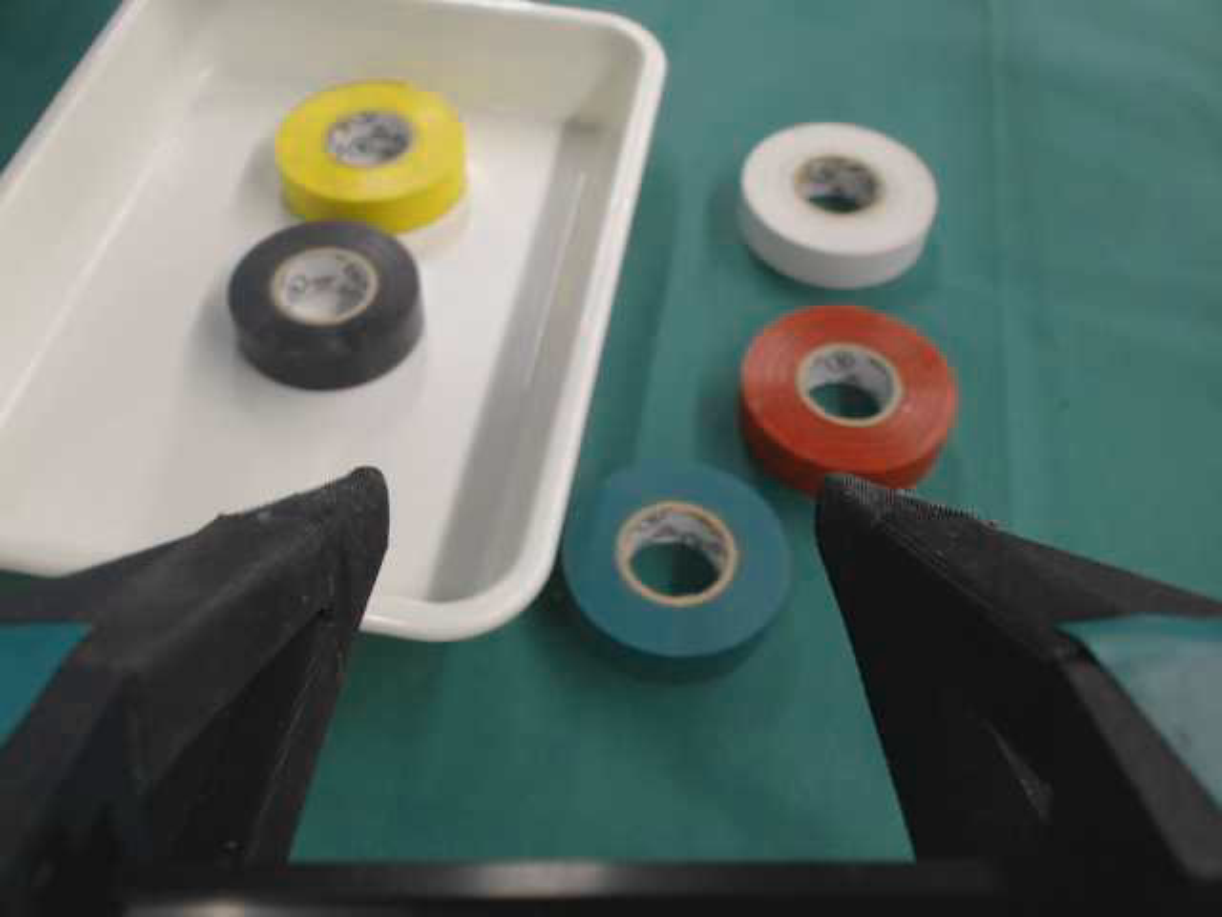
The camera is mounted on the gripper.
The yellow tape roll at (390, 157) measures 2.8 inches across.
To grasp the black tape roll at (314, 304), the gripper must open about 2.6 inches.
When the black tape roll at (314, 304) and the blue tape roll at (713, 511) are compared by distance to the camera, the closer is the blue tape roll.
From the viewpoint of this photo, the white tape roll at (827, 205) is 19.2 inches away.
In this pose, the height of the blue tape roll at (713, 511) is 0.8 inches.
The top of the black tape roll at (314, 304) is 1.0 inches above the table.
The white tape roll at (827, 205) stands 0.8 inches high.
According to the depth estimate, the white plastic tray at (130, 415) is 16.3 inches from the camera.
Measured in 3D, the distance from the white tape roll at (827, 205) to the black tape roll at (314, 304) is 8.1 inches.
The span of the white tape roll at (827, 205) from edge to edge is 2.9 inches.
